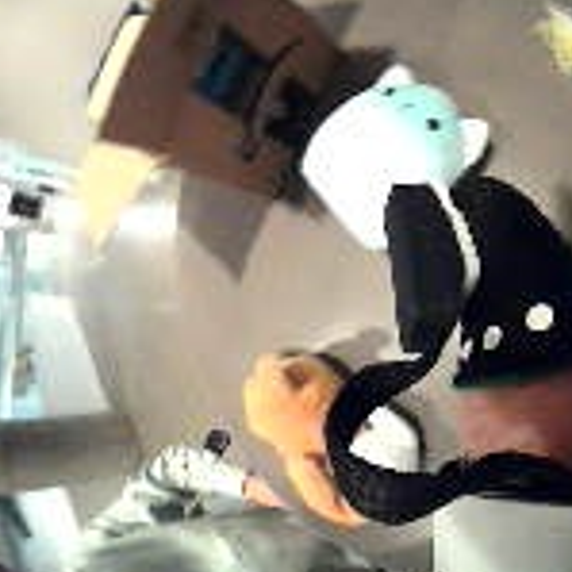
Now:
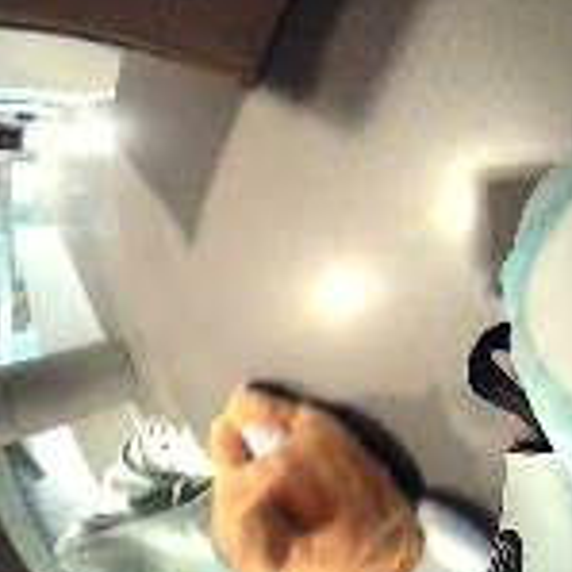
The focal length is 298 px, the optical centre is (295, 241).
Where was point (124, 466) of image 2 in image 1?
[145, 481]
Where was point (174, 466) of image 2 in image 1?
[191, 484]
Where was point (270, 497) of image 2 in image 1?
[283, 376]
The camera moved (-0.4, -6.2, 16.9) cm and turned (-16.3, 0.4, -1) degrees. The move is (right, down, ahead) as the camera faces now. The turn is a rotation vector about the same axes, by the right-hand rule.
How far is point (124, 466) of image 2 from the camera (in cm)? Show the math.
Match in image 1: (145, 481)
Lens distortion: too large to triangulate
Estimated depth ≈ 43.6 cm
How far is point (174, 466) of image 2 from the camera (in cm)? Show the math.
Match in image 1: (191, 484)
Lens distortion: too large to triangulate
Estimated depth ≈ 44.1 cm
